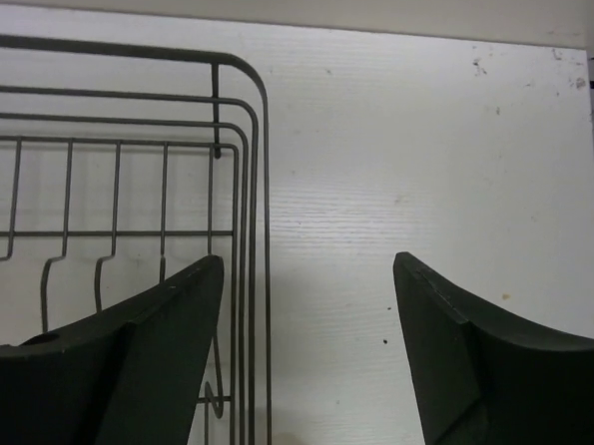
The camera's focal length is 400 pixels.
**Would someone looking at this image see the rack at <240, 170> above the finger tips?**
yes

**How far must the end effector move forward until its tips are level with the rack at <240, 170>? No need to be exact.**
13 cm

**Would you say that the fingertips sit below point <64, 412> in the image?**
no

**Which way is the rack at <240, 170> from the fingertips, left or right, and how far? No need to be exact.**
left by 5 cm

